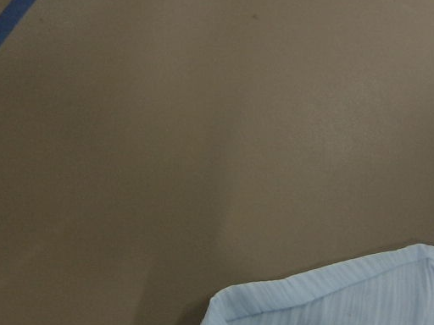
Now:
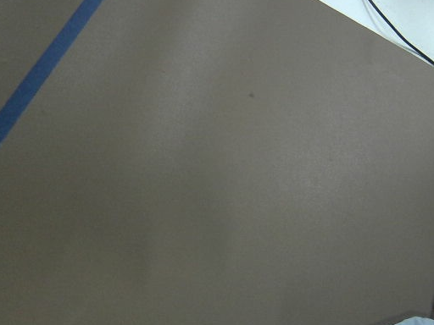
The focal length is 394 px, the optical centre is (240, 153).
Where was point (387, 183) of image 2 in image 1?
[395, 111]
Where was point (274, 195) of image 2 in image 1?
[275, 115]
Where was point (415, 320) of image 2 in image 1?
[419, 247]
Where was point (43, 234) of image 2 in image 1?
[40, 136]
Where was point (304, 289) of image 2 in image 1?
[304, 206]
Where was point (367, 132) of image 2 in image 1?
[375, 60]
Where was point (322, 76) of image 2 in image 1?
[329, 2]
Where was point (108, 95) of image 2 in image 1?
[107, 8]
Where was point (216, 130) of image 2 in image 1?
[217, 49]
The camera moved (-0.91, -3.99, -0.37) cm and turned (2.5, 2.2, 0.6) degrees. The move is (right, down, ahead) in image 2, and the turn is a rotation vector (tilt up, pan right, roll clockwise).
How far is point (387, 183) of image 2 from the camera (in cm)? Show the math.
In image 1: (395, 111)
Lens distortion: small
Without the rotation = (395, 111) rotated by (-2.5, -2.2, -0.6) degrees = (377, 127)
Parallax in y = 127 − 183 = -56 px
Pixels from centre = 127 − 153 = -26 px
Depth = (focal length × move down − pixels from centre × move ahead) ÷ parallax = (394 × (-3.99) − (-26) × (-0.37)) ÷ (-56) = (-1572.06 − 9.62) ÷ (-56) = -1581.68 ÷ (-56) = 28.2 cm
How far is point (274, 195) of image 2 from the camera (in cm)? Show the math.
In image 1: (275, 115)
Lens distortion: small
Without the rotation = (275, 115) rotated by (-2.5, -2.2, -0.6) degrees = (259, 132)
Parallax in y = 132 − 195 = -63 px
Pixels from centre = 132 − 153 = -21 px
Depth = (focal length × move down − pixels from centre × move ahead) ÷ parallax = (394 × (-3.99) − (-21) × (-0.37)) ÷ (-63) = (-1572.06 − 7.77) ÷ (-63) = -1579.83 ÷ (-63) = 25.1 cm
